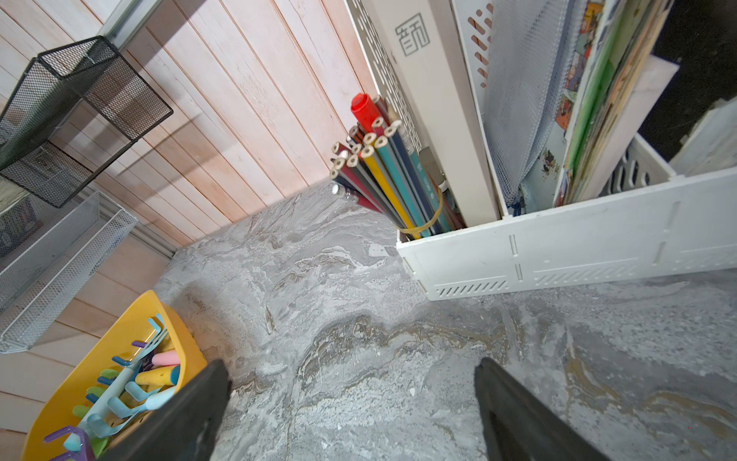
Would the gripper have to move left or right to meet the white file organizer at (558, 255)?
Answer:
Right.
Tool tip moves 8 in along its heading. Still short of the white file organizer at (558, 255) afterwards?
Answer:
No.
